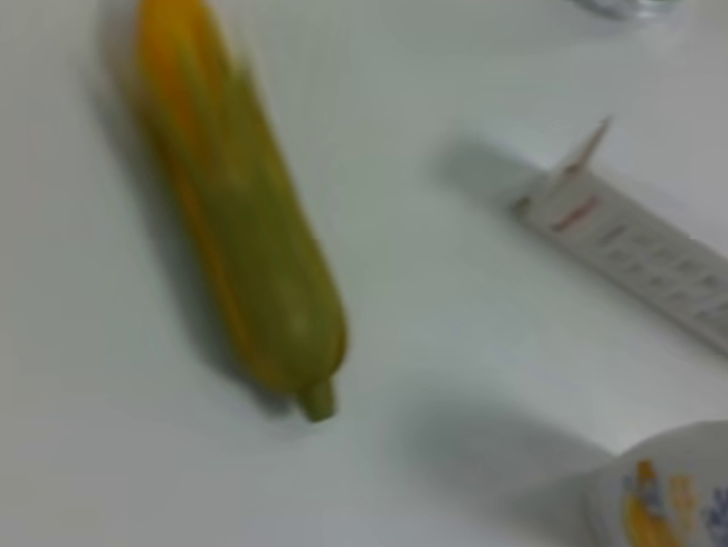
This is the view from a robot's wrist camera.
Relative to the camera, the box seen at (705, 290) sits at a depth of 444 mm.
When the corn seen at (234, 201) and the spot at pixel (410, 216) are compared by camera distance, the farther is the spot at pixel (410, 216).
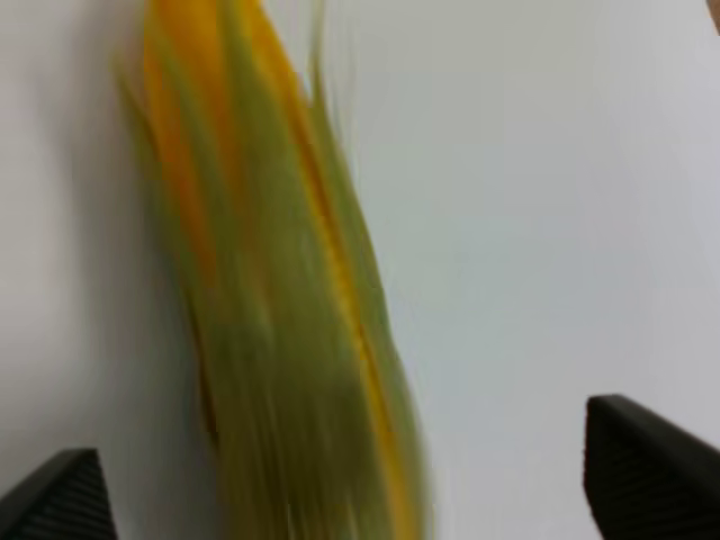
Relative to the camera, the spot at pixel (579, 249) sits at a depth of 255 mm.
